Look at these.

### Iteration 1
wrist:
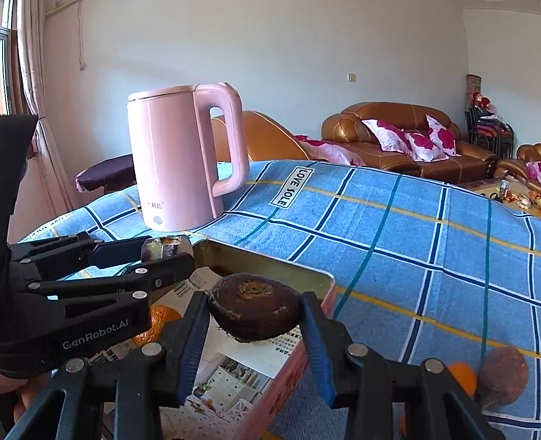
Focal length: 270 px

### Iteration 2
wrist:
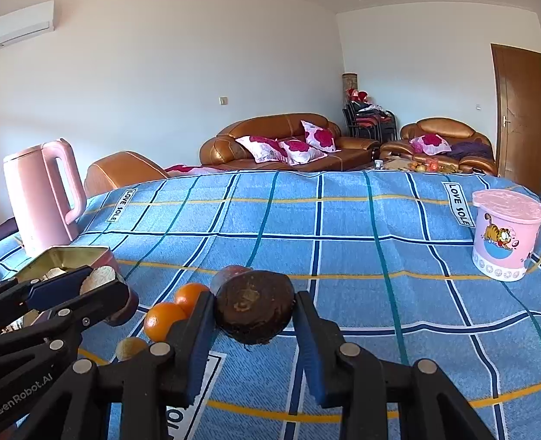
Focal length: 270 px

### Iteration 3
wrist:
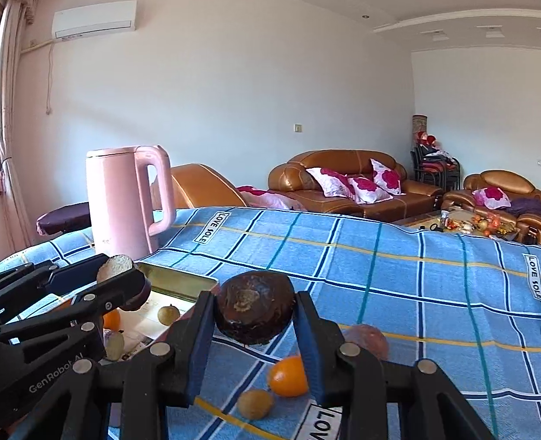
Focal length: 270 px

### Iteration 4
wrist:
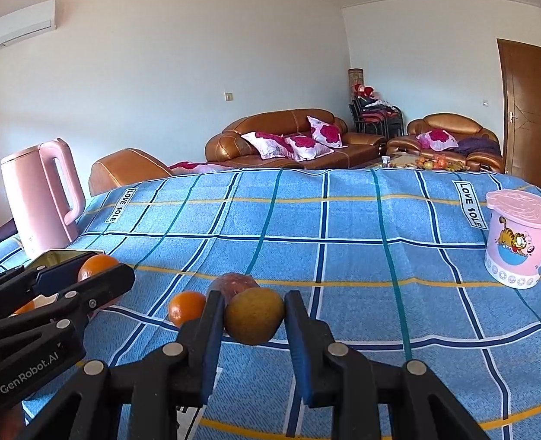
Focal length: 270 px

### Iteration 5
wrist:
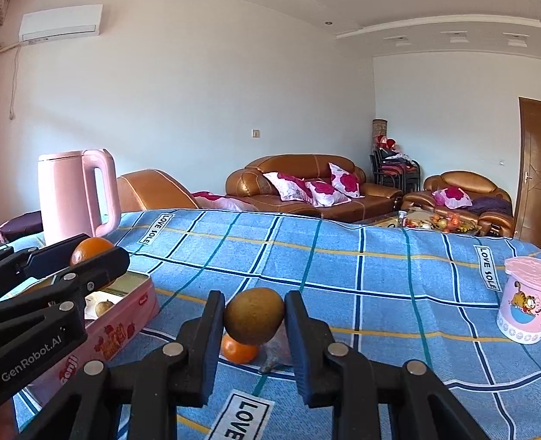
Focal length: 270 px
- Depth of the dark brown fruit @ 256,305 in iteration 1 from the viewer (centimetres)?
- 10.5 centimetres.
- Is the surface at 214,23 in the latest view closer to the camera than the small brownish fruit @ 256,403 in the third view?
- No.
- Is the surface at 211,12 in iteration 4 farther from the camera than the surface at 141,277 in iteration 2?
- Yes.
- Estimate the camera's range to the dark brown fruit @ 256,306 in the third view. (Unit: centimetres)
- 10.2 centimetres.
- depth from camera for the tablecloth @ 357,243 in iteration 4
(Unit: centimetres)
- 30.9 centimetres.
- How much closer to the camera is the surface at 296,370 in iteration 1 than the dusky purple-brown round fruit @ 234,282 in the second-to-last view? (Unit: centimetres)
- 5.3 centimetres.
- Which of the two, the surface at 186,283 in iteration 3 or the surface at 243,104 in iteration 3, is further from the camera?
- The surface at 243,104 in iteration 3.
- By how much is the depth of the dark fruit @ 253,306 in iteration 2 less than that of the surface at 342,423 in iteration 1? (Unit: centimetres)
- 3.2 centimetres.
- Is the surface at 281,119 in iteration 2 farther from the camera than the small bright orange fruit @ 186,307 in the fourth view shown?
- Yes.
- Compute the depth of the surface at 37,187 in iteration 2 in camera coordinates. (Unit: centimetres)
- 35.5 centimetres.
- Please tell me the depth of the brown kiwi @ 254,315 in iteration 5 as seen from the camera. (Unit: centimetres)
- 10.5 centimetres.
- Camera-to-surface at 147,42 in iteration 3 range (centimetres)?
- 184.4 centimetres.
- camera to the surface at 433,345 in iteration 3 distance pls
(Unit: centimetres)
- 22.7 centimetres.
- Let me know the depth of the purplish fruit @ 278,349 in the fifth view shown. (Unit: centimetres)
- 20.5 centimetres.
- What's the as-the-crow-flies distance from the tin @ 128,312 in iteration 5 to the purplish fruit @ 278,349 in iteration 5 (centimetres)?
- 15.9 centimetres.
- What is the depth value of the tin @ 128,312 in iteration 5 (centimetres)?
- 23.6 centimetres.
